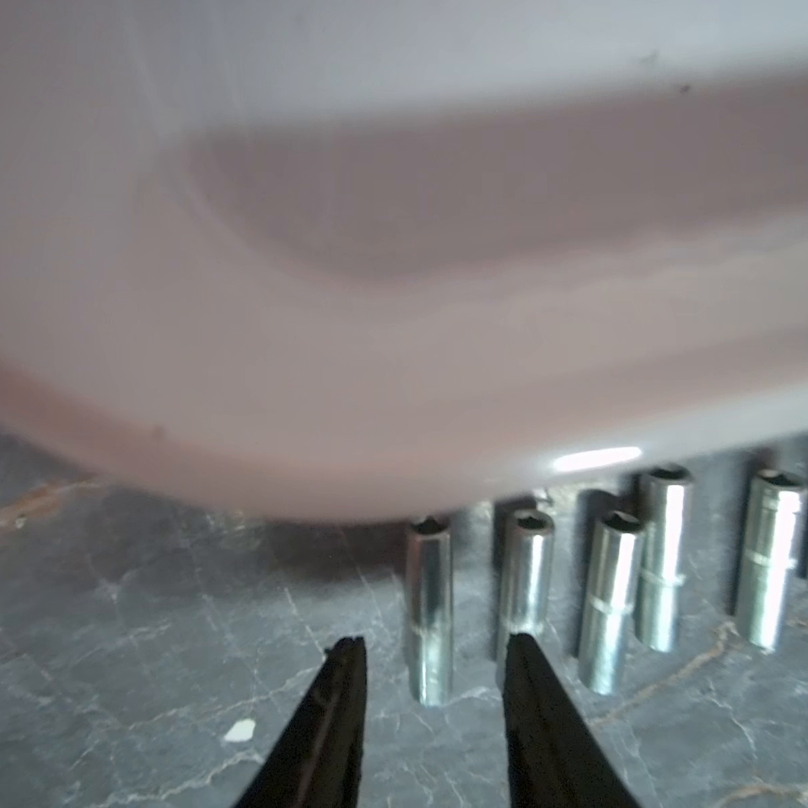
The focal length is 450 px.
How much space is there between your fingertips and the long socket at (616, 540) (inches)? About 2.1 in
